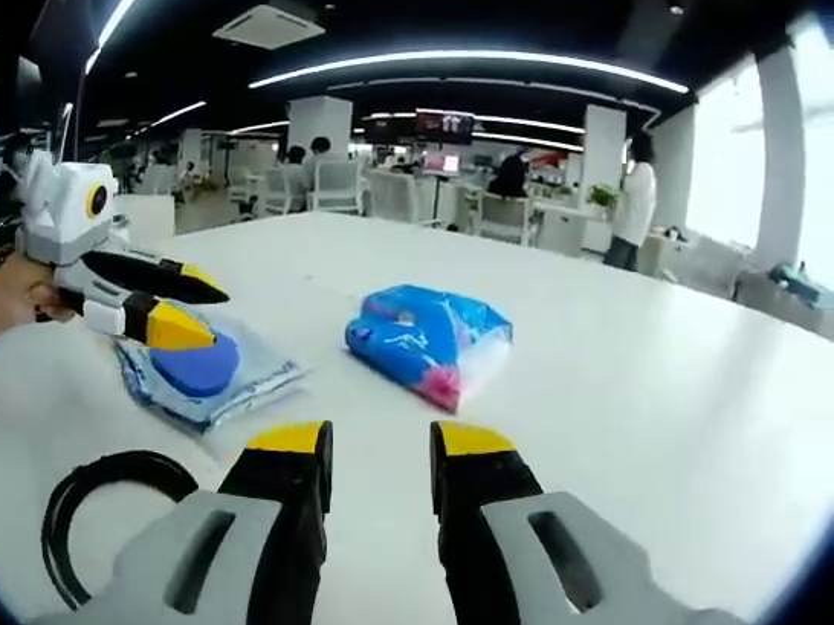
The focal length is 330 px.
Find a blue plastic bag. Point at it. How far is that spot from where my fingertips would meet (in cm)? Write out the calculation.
Where the fingertips would meet: at (400, 411), depth ≈ 12.8 cm
Blue plastic bag: at (439, 343), depth ≈ 26.3 cm
Forward = object depth - fingertip depth = 26.3 - 12.8 = 13.5 cm
Right of the fingertips ≈ 4.3 cm
Down from the fingertips ≈ -0.2 cm
Distance = √(forward² + right² + down²) = √(13.5² + 4.3² + (-0.2)²) = 14.2 cm
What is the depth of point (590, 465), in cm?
17.5
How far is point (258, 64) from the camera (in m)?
3.777
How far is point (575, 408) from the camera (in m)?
0.240
